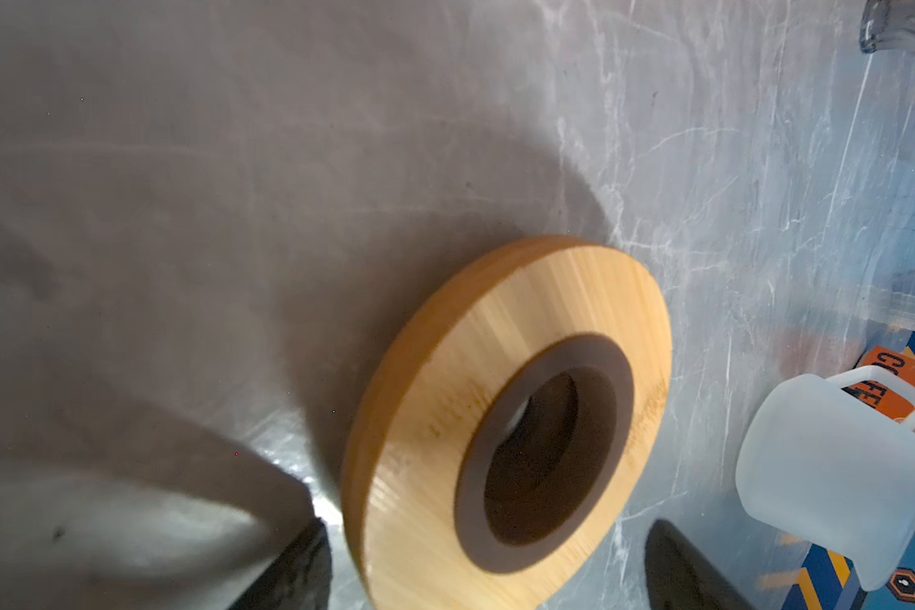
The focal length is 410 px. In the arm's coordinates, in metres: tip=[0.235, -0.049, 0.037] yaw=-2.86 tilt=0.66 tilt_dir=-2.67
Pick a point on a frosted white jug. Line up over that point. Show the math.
Frosted white jug: at (836, 472)
Spot straight below the gripper: (480, 541)
Offset right in the image ~ 0.236 m
Offset up in the image ~ -0.086 m, after correcting for the viewing angle (in raw pixels, the point is above the landing spot)
Image right, in the arm's axes = (cos(yaw), sin(yaw)) = (cos(-2.86), sin(-2.86)) = (-0.961, -0.278)
Image up, in the arm's axes = (-sin(yaw), cos(yaw)) = (0.278, -0.961)
Move = offset right * image right + offset up * image up = 0.236 * (-0.961, -0.278) + (-0.086) * (0.278, -0.961) = (-0.251, 0.017) m
Goal = tip + move = (0.235, -0.049) + (-0.251, 0.017) = (-0.016, -0.032) m
Distance to move = sqrt((-0.251)**2 + 0.017**2) = 0.252 m
Lined up before the move (within 0.02 m)? 0.252 >= 0.02, so no
